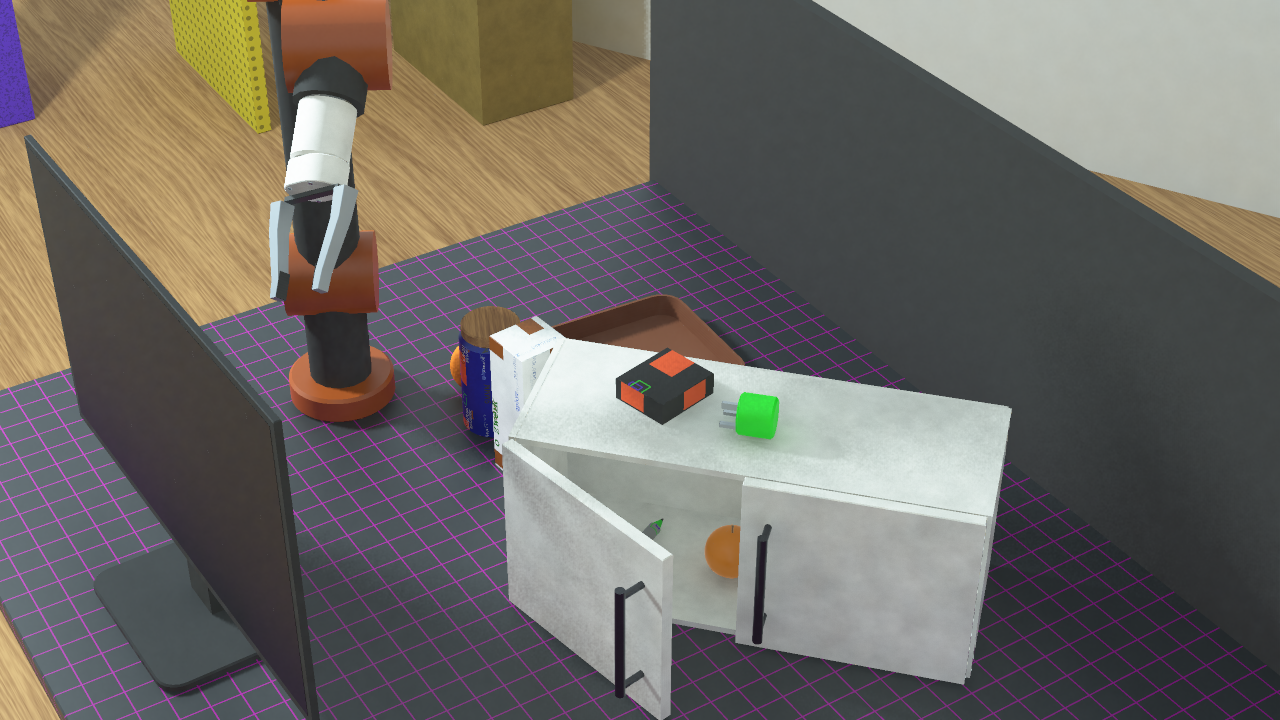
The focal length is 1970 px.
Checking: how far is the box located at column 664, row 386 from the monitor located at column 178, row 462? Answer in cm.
~51 cm.

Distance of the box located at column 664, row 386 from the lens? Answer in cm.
~210 cm.

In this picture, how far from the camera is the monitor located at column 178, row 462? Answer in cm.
~202 cm.

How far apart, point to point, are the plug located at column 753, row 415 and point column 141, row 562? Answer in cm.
~73 cm.

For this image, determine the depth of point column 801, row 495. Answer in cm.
~200 cm.

